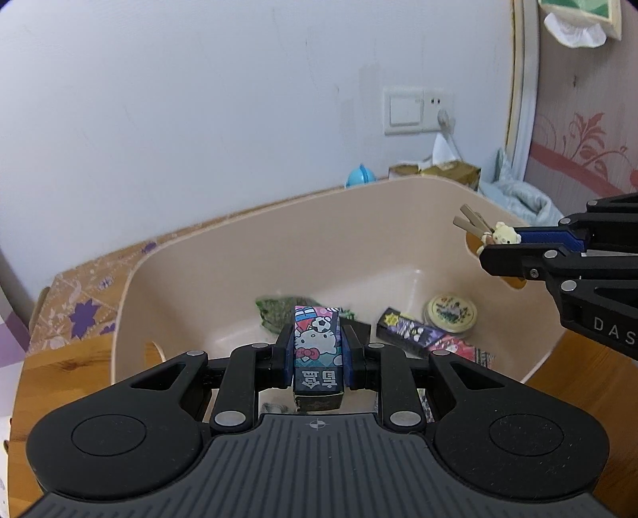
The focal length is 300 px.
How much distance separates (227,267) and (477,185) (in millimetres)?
409

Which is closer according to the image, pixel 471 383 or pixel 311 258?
pixel 471 383

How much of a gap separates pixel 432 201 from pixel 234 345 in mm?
241

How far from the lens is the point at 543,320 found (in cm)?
18.1

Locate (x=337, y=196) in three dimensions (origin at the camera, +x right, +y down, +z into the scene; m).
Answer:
(0.017, -0.056, 0.253)

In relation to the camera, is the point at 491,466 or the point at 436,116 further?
the point at 436,116

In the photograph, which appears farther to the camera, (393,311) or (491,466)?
(393,311)

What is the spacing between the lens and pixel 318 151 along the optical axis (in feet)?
1.575

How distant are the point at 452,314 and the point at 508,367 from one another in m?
0.076

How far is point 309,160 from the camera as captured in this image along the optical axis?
0.484 m

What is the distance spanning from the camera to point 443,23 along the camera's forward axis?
0.393 metres

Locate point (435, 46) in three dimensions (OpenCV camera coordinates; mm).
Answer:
(223, -406, 422)

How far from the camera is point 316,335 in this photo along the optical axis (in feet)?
0.437

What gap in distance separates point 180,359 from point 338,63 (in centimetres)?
47.4

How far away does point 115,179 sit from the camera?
0.375 m

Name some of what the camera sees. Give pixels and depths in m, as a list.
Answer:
- white wall [199,120]: 0.381 m
- cartoon-cat box [318,347]: 0.127 m

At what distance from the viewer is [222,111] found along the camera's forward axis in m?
0.386

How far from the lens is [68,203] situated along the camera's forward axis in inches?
13.89
